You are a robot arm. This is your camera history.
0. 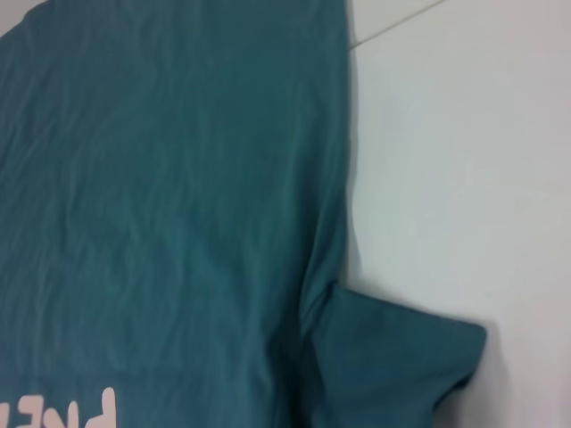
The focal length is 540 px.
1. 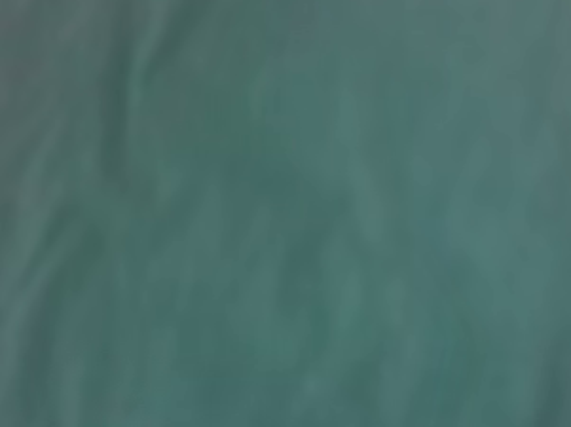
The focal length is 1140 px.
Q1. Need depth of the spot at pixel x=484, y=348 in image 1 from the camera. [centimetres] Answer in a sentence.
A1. Relative to the camera, the spot at pixel x=484, y=348 in image 1 sits at a depth of 27.8cm.

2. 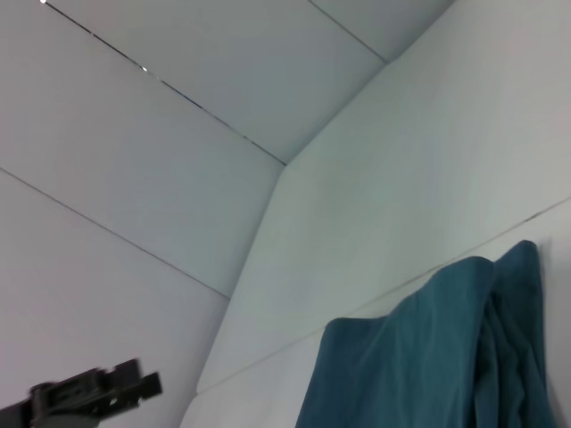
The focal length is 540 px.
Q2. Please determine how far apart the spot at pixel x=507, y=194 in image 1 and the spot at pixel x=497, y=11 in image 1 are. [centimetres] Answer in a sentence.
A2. The Euclidean distance from the spot at pixel x=507, y=194 in image 1 to the spot at pixel x=497, y=11 in image 1 measures 5.8cm.

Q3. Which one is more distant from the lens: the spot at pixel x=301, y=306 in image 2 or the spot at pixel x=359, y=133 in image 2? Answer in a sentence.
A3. Given the spot at pixel x=301, y=306 in image 2 and the spot at pixel x=359, y=133 in image 2, the farther one from the lens is the spot at pixel x=359, y=133 in image 2.

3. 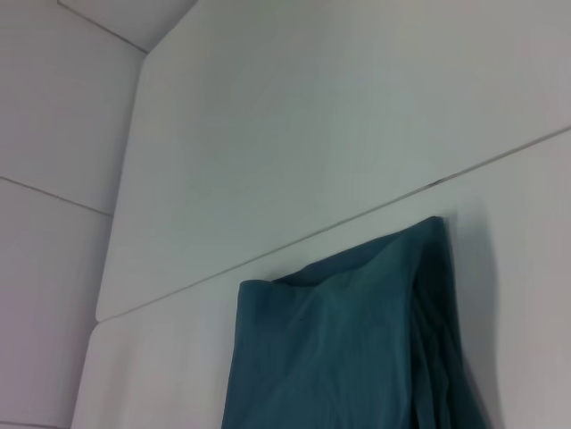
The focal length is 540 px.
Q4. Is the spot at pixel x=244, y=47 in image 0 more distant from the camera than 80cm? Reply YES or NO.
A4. NO

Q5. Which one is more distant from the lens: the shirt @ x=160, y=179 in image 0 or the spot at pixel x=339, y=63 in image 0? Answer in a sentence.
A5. Between the shirt @ x=160, y=179 in image 0 and the spot at pixel x=339, y=63 in image 0, the object deeper in the scene is the shirt @ x=160, y=179 in image 0.

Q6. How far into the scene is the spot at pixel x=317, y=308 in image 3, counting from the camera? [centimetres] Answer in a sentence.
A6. The distance from the camera to the spot at pixel x=317, y=308 in image 3 is 51.8cm.

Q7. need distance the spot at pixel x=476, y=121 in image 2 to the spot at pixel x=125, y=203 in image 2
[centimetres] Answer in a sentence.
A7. The actual distance between the spot at pixel x=476, y=121 in image 2 and the spot at pixel x=125, y=203 in image 2 is close to 73.1cm.

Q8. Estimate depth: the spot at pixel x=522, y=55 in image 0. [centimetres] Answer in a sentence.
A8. From where the picture was taken, the spot at pixel x=522, y=55 in image 0 is about 27.7cm away.

